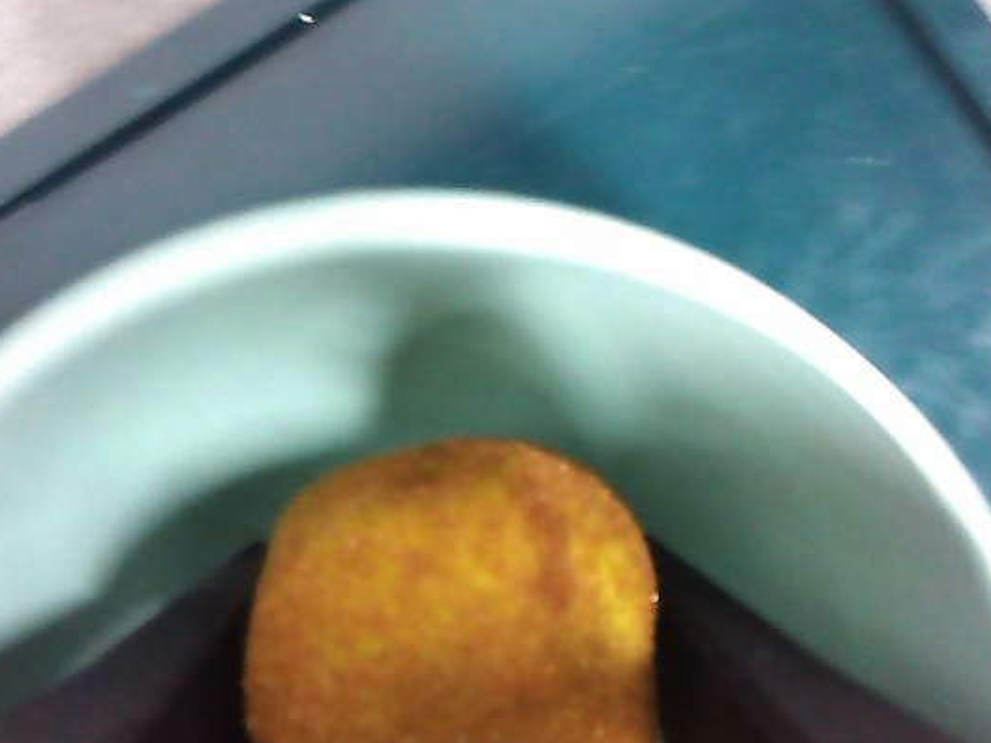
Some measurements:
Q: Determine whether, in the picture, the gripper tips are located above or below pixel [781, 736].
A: The gripper tips appear above pixel [781, 736] in the picture.
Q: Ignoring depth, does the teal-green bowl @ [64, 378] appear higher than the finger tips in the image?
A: Yes.
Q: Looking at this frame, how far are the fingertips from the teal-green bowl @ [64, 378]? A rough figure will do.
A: The teal-green bowl is 0.06 m away.
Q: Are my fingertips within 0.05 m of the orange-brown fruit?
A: Yes.
